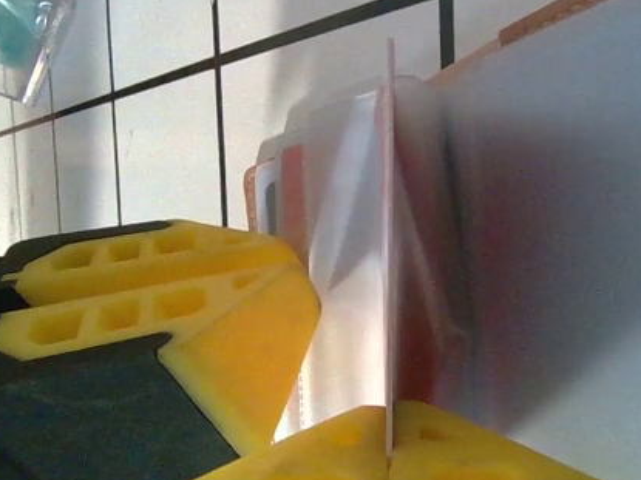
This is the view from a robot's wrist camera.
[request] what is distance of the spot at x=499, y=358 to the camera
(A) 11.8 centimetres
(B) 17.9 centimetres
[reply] A
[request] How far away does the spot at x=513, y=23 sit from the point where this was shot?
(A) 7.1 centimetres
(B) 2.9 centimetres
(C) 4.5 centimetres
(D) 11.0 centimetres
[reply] D
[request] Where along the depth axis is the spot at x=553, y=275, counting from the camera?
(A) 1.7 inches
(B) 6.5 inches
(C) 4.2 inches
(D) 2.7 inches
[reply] C
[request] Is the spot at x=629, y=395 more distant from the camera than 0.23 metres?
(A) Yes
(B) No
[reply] B
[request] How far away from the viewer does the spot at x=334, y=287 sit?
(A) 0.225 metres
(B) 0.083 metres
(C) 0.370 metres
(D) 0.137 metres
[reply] D
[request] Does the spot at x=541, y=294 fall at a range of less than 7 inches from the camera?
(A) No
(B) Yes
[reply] B
